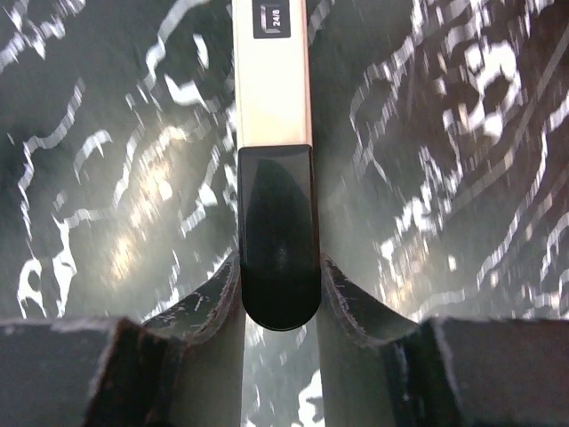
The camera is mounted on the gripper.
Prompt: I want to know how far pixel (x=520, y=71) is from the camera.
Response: 16.9 centimeters

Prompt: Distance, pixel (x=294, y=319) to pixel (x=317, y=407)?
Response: 4.6 centimeters

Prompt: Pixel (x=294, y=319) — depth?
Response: 12.6 centimeters

